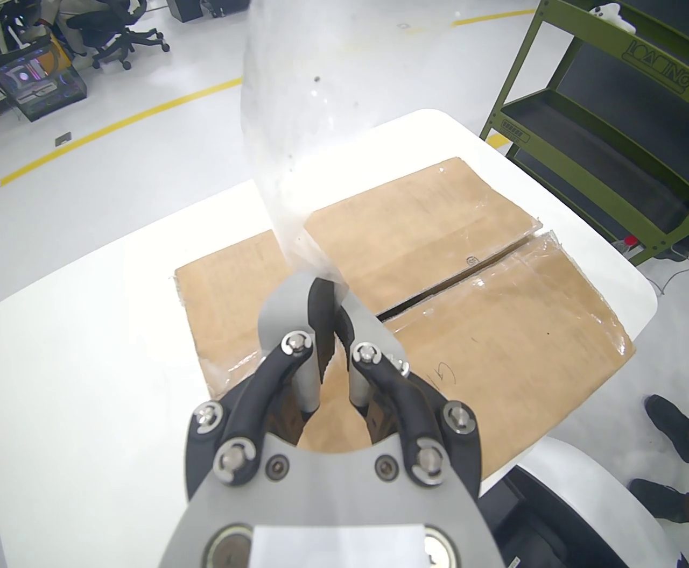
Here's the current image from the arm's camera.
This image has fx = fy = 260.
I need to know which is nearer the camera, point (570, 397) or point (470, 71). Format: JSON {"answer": "point (570, 397)"}
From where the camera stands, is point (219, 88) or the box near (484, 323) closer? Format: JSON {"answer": "box near (484, 323)"}
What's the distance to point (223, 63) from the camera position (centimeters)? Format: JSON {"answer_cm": 193.0}
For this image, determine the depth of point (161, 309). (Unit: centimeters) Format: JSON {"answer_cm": 37.8}
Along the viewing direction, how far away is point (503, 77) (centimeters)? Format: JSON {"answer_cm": 192.3}
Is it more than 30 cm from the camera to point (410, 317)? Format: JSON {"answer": false}
